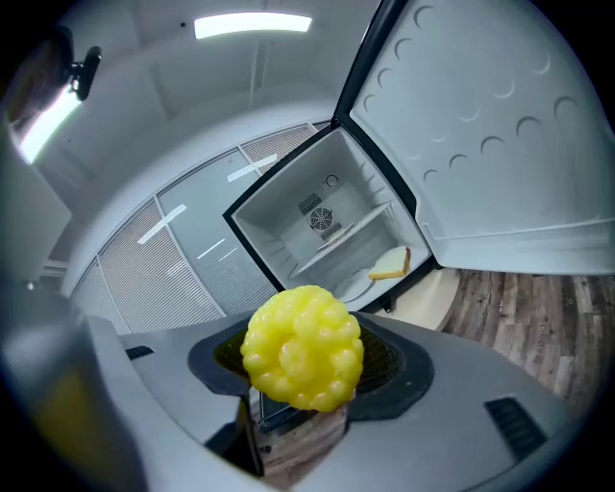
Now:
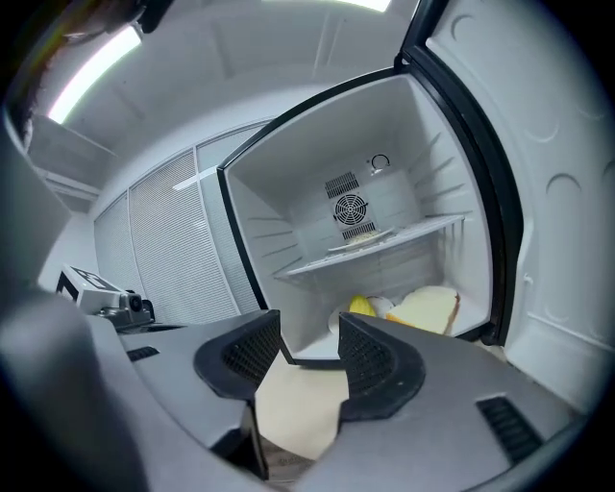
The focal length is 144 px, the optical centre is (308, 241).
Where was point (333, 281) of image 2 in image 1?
[326, 271]
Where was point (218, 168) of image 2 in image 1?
[224, 216]
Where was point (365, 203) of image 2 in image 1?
[330, 211]
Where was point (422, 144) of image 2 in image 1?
[356, 167]
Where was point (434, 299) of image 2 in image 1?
[393, 255]
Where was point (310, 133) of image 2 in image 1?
[287, 178]
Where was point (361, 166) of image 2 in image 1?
[320, 187]
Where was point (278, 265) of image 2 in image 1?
[288, 270]
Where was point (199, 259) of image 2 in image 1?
[193, 303]
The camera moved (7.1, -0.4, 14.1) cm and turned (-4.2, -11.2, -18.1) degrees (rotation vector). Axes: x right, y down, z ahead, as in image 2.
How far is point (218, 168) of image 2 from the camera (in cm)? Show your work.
In image 1: (224, 216)
Lens distortion: too large to triangulate
Depth by eye ≈ 25.7 cm
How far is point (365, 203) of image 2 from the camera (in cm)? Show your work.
In image 1: (330, 211)
Lens distortion: small
Corrected for the turn = (330, 211) rotated by (4.2, 11.2, 18.1) degrees = (371, 212)
Shift in y = 212 - 203 = 9 px, too small to triangulate
Depth by eye ≈ 35.8 cm
